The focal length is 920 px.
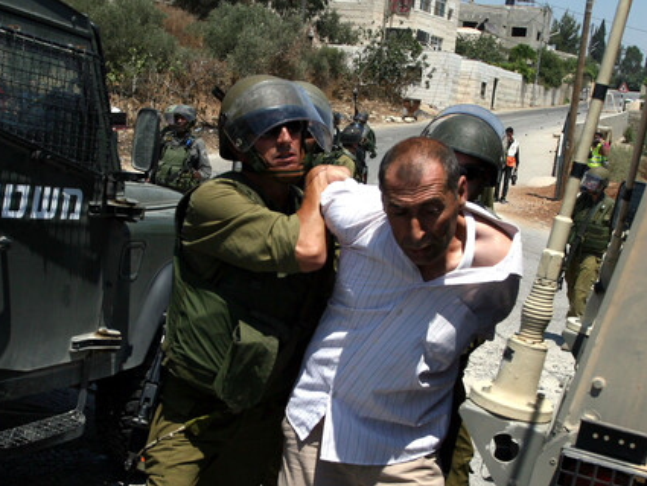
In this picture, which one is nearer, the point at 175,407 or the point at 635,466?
the point at 635,466

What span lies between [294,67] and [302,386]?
3455 centimetres

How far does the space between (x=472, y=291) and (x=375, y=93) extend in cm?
4308

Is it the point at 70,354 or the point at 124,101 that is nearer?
the point at 70,354

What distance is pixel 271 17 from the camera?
38.3 m

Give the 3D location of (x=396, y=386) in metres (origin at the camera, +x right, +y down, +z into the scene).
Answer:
(0.20, 0.39, 2.53)

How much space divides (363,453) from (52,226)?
193 cm

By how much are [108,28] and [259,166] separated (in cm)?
2650

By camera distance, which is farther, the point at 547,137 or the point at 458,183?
the point at 547,137

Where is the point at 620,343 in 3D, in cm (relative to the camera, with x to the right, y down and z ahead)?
(62, 21, 199)

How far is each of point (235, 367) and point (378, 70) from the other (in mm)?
43087

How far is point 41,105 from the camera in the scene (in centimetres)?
378

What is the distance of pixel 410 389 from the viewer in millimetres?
2549

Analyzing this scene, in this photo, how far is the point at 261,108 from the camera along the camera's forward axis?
2.79 m

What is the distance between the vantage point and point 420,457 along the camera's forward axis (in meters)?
2.59

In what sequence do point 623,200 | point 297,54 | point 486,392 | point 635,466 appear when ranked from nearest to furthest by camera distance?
1. point 635,466
2. point 486,392
3. point 623,200
4. point 297,54

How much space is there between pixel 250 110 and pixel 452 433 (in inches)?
45.1

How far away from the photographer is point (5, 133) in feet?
11.6

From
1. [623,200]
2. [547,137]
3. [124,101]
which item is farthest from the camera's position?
[547,137]

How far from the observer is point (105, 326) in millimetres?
4248

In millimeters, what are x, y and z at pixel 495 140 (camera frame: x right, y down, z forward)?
(614, -364, 3411)

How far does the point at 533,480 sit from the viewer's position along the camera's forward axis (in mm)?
2054

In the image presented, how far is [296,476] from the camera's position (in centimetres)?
267
